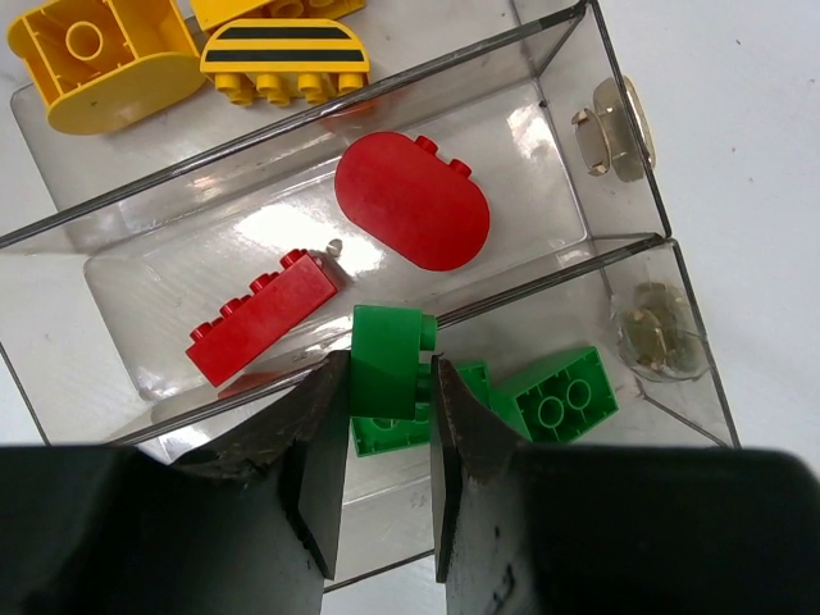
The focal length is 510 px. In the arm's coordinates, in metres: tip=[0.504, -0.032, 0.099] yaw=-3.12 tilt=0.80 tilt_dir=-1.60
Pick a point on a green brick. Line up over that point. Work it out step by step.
Green brick: at (388, 359)
Going straight down, the gripper lands at: (389, 368)
Offset right in the image ~ -0.001 m
Offset up in the image ~ 0.004 m
Image right, in the arm's axes = (cos(yaw), sin(yaw)) = (cos(-3.12), sin(-3.12)) = (-1.000, -0.022)
Image up, in the arm's axes = (-sin(yaw), cos(yaw)) = (0.022, -1.000)
Move = offset right * image right + offset up * image up = -0.001 * (-1.000, -0.022) + 0.004 * (0.022, -1.000) = (0.001, -0.004) m
Goal = tip + move = (0.504, -0.032) + (0.001, -0.004) = (0.505, -0.036) m
Distance to move = sqrt(0.001**2 + (-0.004)**2) = 0.004 m
Lined up already (within 0.02 m)? 0.004 < 0.02, so yes
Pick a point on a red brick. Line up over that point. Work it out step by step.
Red brick: at (263, 333)
Going straight down, the gripper lands at: (389, 368)
Offset right in the image ~ -0.050 m
Offset up in the image ~ 0.004 m
Image right, in the arm's axes = (cos(yaw), sin(yaw)) = (cos(-3.12), sin(-3.12)) = (-1.000, -0.022)
Image up, in the arm's axes = (-sin(yaw), cos(yaw)) = (0.022, -1.000)
Move = offset right * image right + offset up * image up = -0.050 * (-1.000, -0.022) + 0.004 * (0.022, -1.000) = (0.050, -0.003) m
Goal = tip + move = (0.504, -0.032) + (0.050, -0.003) = (0.554, -0.035) m
Distance to move = sqrt(0.050**2 + (-0.003)**2) = 0.050 m
Lined up already (within 0.02 m)? 0.050 >= 0.02, so no
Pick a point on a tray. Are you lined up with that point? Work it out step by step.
Tray: at (180, 276)
Going straight down, the gripper lands at: (389, 368)
Offset right in the image ~ -0.095 m
Offset up in the image ~ 0.026 m
Image right, in the arm's axes = (cos(yaw), sin(yaw)) = (cos(-3.12), sin(-3.12)) = (-1.000, -0.022)
Image up, in the arm's axes = (-sin(yaw), cos(yaw)) = (0.022, -1.000)
Move = offset right * image right + offset up * image up = -0.095 * (-1.000, -0.022) + 0.026 * (0.022, -1.000) = (0.096, -0.024) m
Goal = tip + move = (0.504, -0.032) + (0.096, -0.024) = (0.600, -0.056) m
Distance to move = sqrt(0.096**2 + (-0.024)**2) = 0.099 m
Lined up (within 0.02 m)? 0.099 >= 0.02, so no
